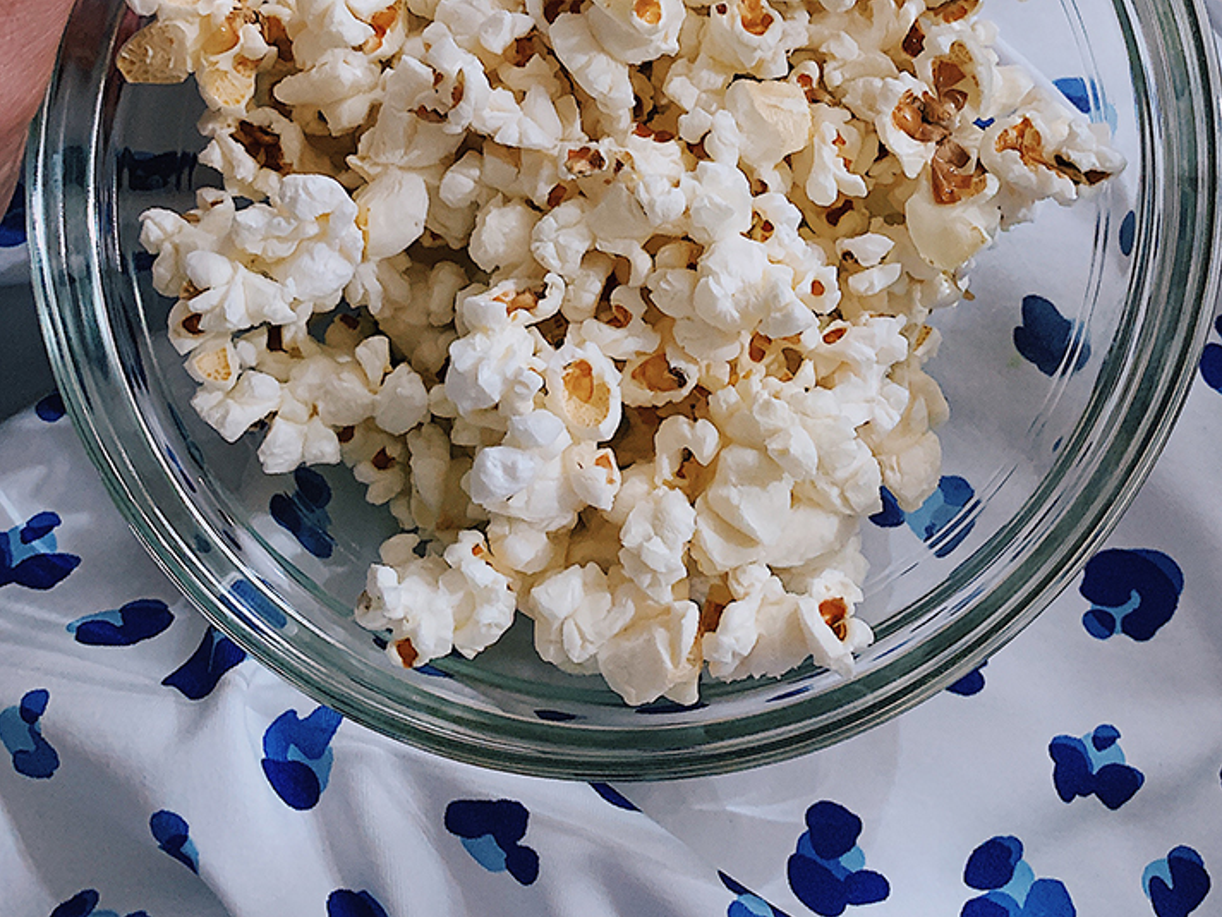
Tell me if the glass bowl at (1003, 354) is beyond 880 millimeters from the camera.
No
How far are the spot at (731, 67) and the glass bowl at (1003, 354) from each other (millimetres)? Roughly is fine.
88
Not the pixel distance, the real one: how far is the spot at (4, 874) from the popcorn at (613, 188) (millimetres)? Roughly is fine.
184
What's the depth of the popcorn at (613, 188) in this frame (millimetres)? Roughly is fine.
350
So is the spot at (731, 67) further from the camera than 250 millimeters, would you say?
Yes
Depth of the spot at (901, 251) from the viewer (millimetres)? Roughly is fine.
367
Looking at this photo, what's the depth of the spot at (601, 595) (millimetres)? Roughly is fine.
361
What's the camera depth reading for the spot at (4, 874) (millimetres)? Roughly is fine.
419
